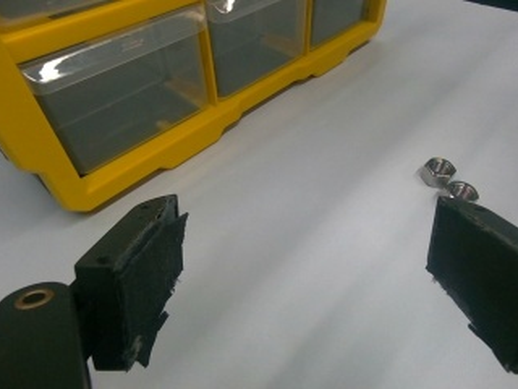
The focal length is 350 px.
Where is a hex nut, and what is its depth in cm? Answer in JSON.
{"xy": [437, 170], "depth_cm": 26.5}
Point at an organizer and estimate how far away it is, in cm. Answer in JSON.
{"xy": [104, 88], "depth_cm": 21.5}
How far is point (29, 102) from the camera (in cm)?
17.7
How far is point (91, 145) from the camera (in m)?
0.228
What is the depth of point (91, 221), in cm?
24.4
